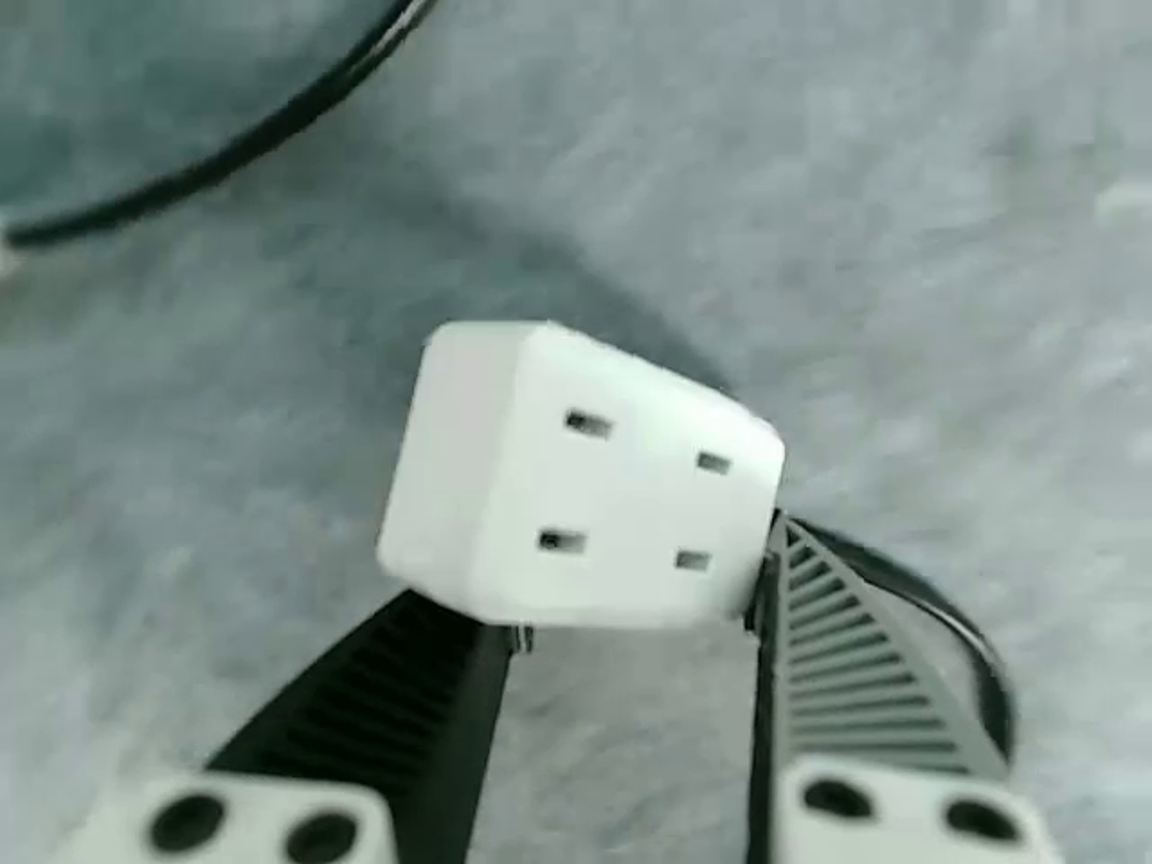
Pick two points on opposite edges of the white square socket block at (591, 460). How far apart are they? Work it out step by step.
Real size ≈ 3.4 cm
Opposite edges: (552, 622), (618, 349)
Size in the image = √((618 - 552)² + (622 - 349)²) = 281 px
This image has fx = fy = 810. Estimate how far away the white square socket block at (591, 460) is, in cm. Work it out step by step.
Distance = focal length × real size / size in the image = 810 × 3.4 / 281 = 9.8 cm
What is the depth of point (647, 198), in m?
0.110
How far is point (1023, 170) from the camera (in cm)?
10.7
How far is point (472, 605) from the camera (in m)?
0.092
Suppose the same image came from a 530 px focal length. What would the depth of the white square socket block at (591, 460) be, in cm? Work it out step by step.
Distance = focal length × real size / size in the image = 530 × 3.4 / 281 = 6.4 cm
